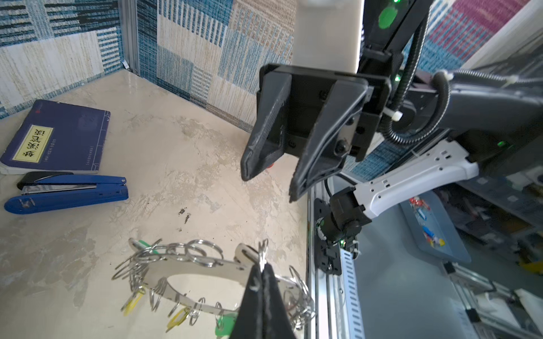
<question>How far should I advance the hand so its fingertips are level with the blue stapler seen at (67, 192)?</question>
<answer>Roughly 21.4 centimeters.</answer>
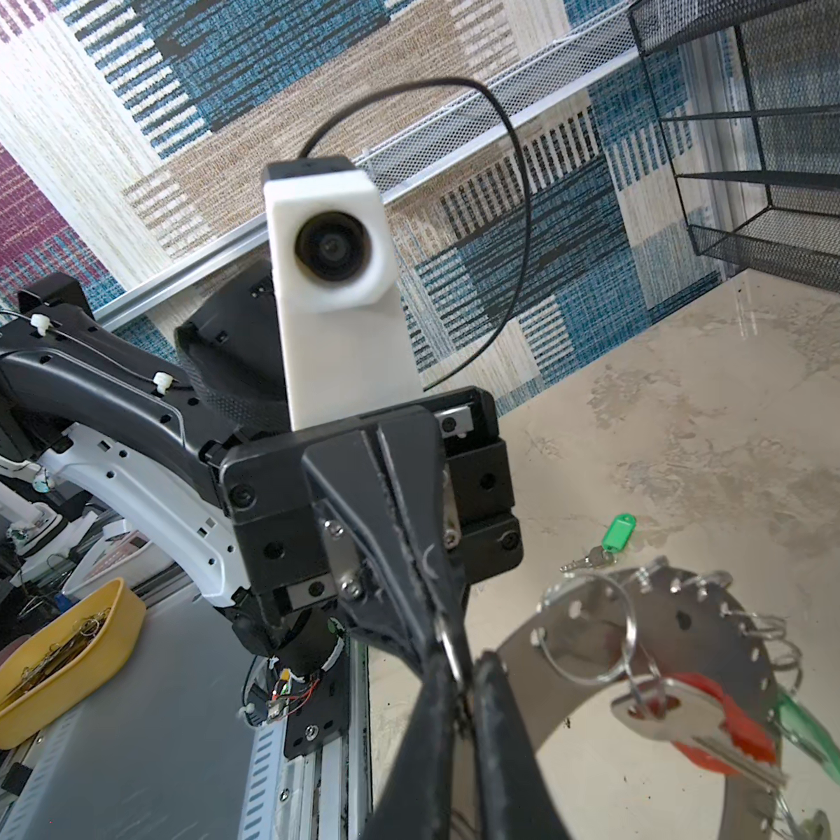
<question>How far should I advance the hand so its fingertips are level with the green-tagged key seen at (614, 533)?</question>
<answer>Roughly 31.7 centimeters.</answer>
